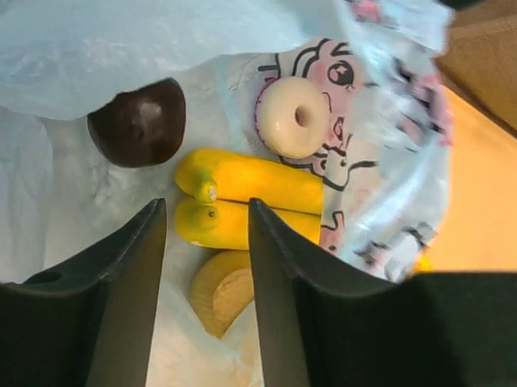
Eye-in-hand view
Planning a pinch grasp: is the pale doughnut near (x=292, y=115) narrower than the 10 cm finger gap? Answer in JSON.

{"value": true}

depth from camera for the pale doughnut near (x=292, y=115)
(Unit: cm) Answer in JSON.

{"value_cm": 31.4}

